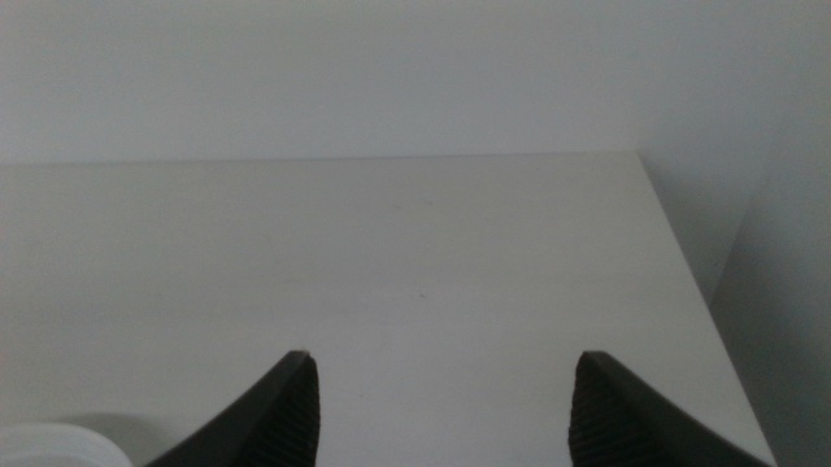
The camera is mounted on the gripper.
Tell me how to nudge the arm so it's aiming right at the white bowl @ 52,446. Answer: left 25.0 centimetres, down 19.9 centimetres
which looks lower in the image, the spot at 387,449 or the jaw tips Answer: the spot at 387,449
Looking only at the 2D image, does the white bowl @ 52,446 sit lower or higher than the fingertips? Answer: lower
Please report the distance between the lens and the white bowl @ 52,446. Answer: 39.2 centimetres
